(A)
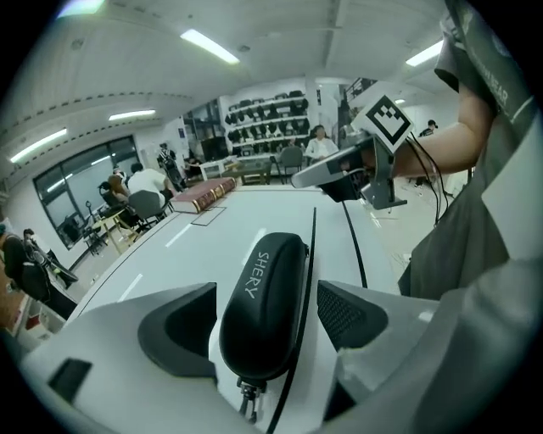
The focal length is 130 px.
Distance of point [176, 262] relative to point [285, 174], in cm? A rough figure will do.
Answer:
The actual distance between point [285, 174] and point [176, 262] is close to 301cm.
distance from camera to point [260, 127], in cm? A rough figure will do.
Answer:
The z-distance from the camera to point [260, 127] is 258cm.
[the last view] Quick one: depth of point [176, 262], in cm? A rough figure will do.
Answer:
The distance between the camera and point [176, 262] comes out to 21cm.
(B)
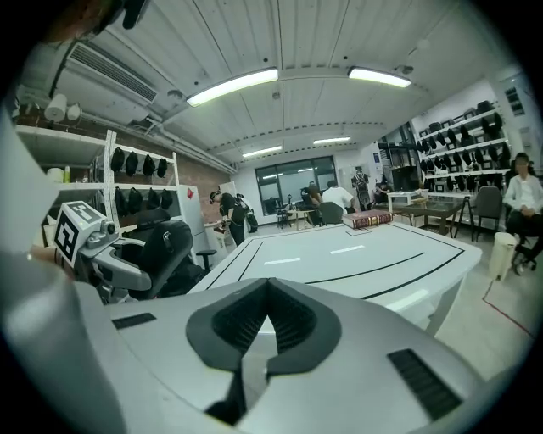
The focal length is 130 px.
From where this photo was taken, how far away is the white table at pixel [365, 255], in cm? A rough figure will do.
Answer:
From where the picture was taken, the white table at pixel [365, 255] is about 31cm away.
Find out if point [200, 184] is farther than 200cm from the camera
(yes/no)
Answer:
yes
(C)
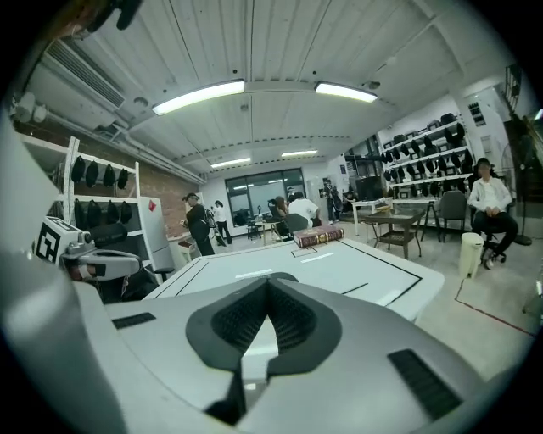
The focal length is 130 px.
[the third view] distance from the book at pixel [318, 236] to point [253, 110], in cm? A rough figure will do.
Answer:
The distance from the book at pixel [318, 236] to point [253, 110] is 267cm.
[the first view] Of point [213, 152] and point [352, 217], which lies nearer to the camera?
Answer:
Of point [213, 152] and point [352, 217], the camera is closer to point [352, 217].
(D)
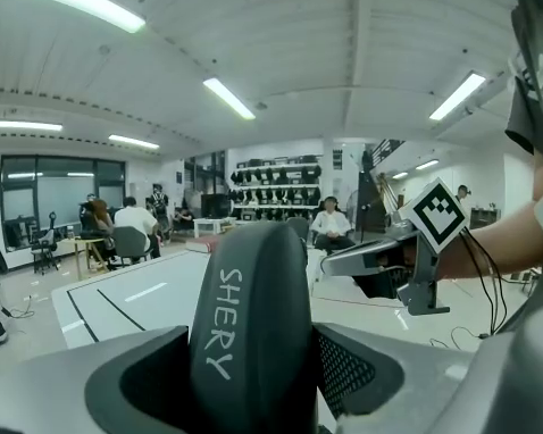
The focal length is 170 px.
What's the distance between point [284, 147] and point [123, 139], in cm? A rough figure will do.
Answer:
The actual distance between point [284, 147] and point [123, 139] is close to 383cm.
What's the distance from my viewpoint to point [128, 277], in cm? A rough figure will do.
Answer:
Relative to the camera, point [128, 277] sits at a depth of 41cm.
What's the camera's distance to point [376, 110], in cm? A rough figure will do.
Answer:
Point [376, 110] appears at a camera distance of 281cm.
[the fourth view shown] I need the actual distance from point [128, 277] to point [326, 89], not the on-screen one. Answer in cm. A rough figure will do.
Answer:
Measured point to point, point [128, 277] and point [326, 89] are 304cm apart.
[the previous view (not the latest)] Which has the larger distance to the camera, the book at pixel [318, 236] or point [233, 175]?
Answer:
Of the two, the book at pixel [318, 236] and point [233, 175], the farther is point [233, 175].
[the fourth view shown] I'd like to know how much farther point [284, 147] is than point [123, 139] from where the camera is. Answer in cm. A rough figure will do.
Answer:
Point [284, 147] is more remote from the camera than point [123, 139] by 188cm.
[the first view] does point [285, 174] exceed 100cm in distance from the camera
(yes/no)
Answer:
yes
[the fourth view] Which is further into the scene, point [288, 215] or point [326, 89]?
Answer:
Of the two, point [288, 215] and point [326, 89], the farther is point [288, 215].
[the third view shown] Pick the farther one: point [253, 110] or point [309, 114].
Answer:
Given point [253, 110] and point [309, 114], the farther one from the lens is point [309, 114].
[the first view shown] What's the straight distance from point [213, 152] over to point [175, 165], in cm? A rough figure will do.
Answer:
The distance from point [213, 152] to point [175, 165] is 160cm.
